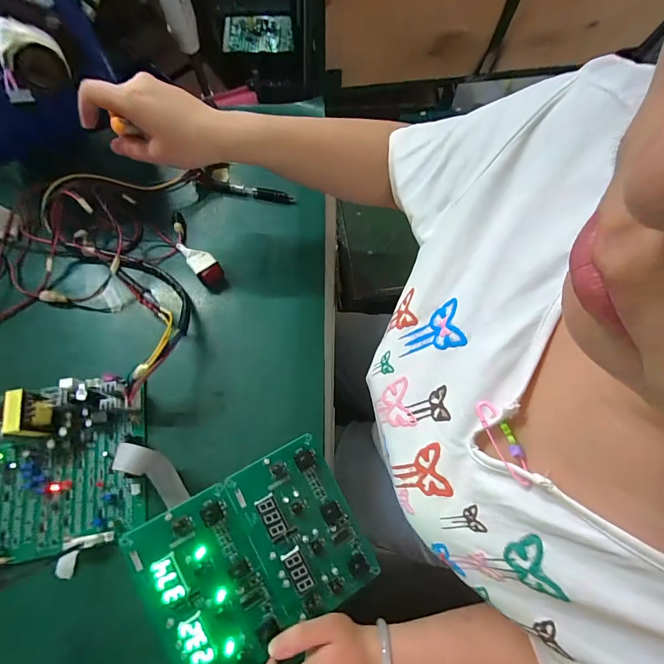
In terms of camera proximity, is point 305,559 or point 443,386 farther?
point 305,559

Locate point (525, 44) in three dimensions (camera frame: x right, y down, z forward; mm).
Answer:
(443, -647, 812)

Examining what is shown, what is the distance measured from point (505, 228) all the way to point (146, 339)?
576mm

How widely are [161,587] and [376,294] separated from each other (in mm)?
650

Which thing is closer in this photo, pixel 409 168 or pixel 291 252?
pixel 409 168

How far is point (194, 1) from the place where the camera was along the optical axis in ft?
3.307

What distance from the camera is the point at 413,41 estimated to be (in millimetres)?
791

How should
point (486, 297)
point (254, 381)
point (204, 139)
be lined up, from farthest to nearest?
point (254, 381) > point (204, 139) > point (486, 297)

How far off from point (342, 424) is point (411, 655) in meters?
0.368

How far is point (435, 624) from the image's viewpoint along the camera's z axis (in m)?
0.339

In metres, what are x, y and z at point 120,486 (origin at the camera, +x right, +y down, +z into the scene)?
(-0.227, 0.169, 0.375)

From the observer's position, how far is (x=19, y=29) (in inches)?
14.11

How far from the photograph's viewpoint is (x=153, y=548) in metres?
0.321

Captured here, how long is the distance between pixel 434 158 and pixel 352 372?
1.469 ft

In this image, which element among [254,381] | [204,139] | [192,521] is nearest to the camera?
[192,521]

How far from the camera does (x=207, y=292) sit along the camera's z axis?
1.535 feet

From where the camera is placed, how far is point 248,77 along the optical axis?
122.8cm

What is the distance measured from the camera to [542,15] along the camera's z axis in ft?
2.482

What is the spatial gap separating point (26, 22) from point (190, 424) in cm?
43.4

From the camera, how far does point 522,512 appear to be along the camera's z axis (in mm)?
209

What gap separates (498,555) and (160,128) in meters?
0.455

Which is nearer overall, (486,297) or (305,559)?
(486,297)

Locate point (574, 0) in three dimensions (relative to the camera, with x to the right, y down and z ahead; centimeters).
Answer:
(50.2, -67.7, 73.7)
